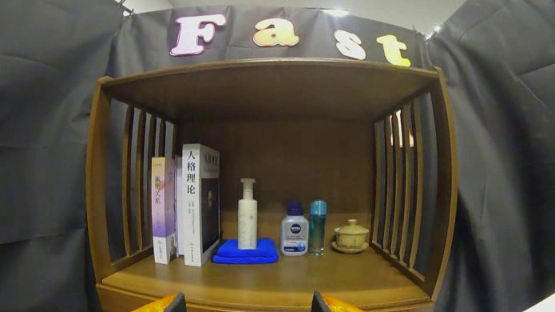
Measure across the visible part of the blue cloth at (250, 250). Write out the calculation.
Real size: about 12.7 cm
Edge pixels: (215, 252), (277, 250)
Size in the image = sqrt((277 - 215)^2 + (252 - 250)^2) = 62 px
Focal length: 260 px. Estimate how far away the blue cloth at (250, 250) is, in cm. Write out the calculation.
Distance from the camera = focal length * real size / size in the image = 260 * 12.7 / 62 = 53.3 cm
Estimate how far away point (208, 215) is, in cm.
55.6
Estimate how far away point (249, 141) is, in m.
0.67
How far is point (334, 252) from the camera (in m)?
0.59
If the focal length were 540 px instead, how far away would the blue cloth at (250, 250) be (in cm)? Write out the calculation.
Distance from the camera = focal length * real size / size in the image = 540 * 12.7 / 62 = 110.6 cm
